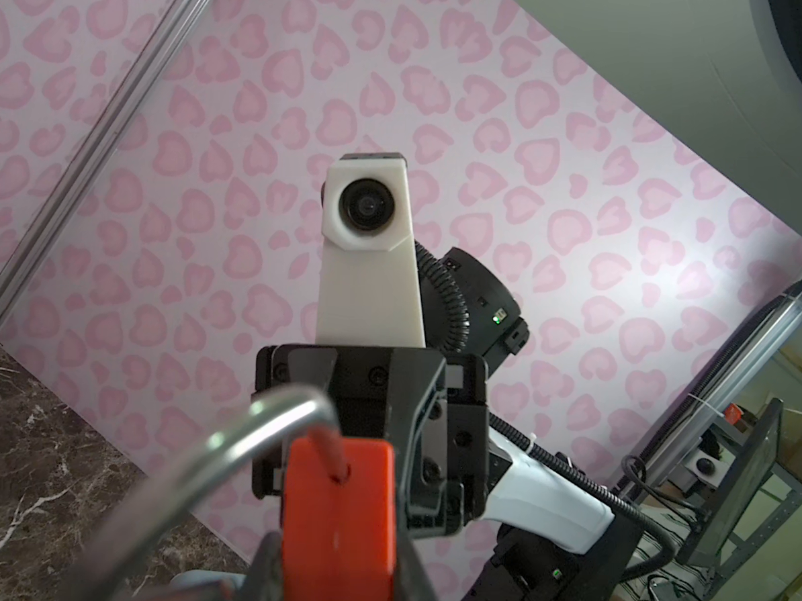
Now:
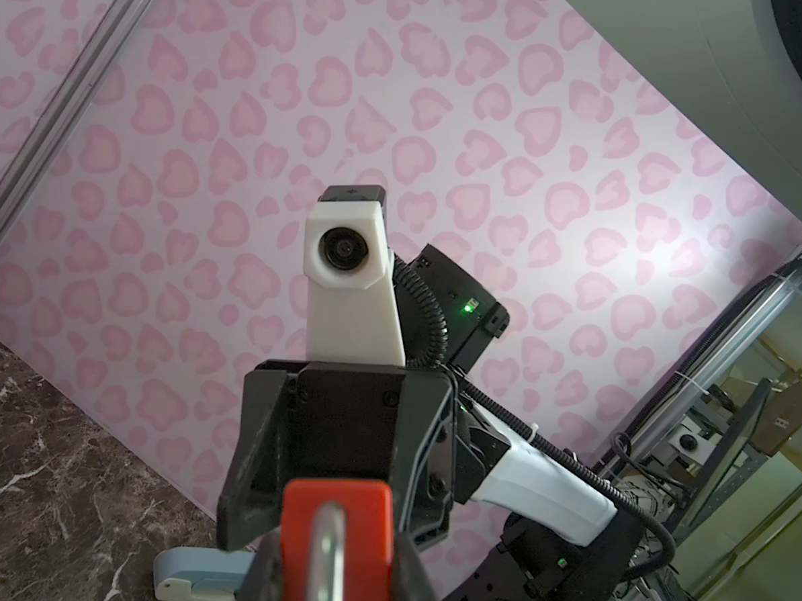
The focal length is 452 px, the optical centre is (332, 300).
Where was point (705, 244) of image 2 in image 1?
[711, 266]
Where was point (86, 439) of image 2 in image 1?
[107, 464]
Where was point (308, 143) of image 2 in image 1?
[316, 179]
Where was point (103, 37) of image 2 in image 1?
[127, 89]
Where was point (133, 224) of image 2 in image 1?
[153, 259]
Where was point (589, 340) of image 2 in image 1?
[598, 363]
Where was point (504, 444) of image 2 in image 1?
[505, 461]
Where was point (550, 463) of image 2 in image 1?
[548, 473]
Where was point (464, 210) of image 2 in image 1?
[468, 238]
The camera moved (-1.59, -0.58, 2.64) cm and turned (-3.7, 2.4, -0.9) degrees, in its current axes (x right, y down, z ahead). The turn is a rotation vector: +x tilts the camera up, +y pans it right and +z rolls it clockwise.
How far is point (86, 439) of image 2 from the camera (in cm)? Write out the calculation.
Same point in image 1: (107, 464)
Lens distortion: small, but non-square pixels can throw off triangulation
Estimated depth: about 66.9 cm
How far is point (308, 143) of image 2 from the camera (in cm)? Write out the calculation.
Same point in image 1: (316, 179)
Lens distortion: small, but non-square pixels can throw off triangulation
Estimated depth: about 71.7 cm
